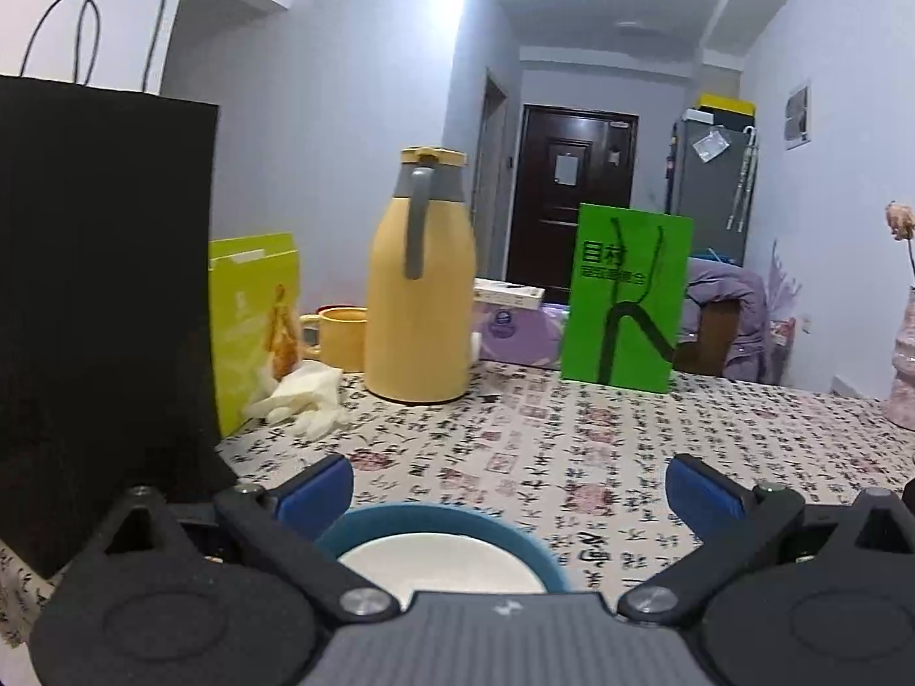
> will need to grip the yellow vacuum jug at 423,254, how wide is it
135 millimeters.
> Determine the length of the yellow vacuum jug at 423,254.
326 millimeters.
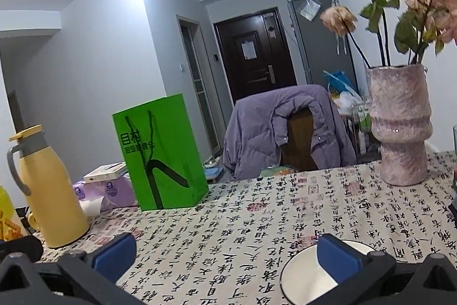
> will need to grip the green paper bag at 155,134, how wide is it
197 millimeters.
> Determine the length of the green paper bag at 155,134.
280 millimeters.
